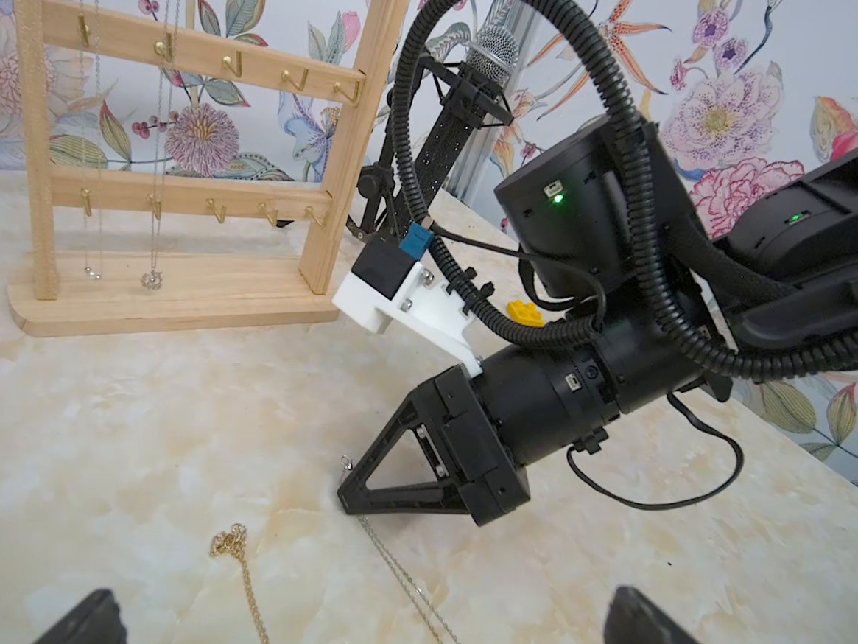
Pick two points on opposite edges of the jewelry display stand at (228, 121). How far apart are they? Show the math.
Actual span ≈ 22.3 cm
Endpoints: (23, 121), (374, 121)
Span in the image = 374 - 23 = 351 px
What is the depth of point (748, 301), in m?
0.20
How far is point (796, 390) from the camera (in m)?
0.57
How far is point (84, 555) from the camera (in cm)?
23.4
